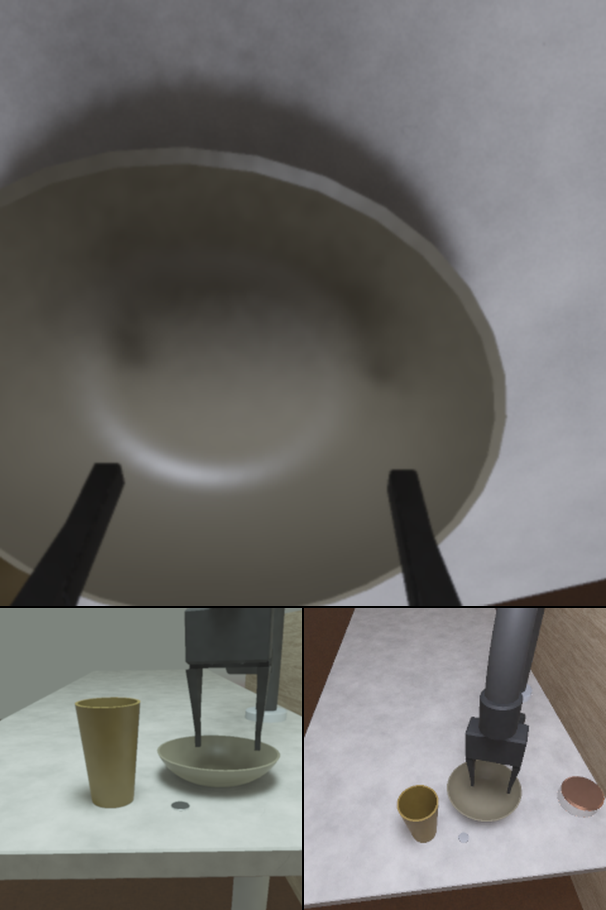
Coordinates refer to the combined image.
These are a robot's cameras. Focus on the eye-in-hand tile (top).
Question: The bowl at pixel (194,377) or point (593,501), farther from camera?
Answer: Point (593,501).

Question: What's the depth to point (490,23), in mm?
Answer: 113 mm.

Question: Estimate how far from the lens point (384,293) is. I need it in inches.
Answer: 5 in.

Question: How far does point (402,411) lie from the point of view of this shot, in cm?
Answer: 15 cm.

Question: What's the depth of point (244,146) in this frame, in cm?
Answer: 12 cm.

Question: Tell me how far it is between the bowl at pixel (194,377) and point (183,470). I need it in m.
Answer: 0.04 m.

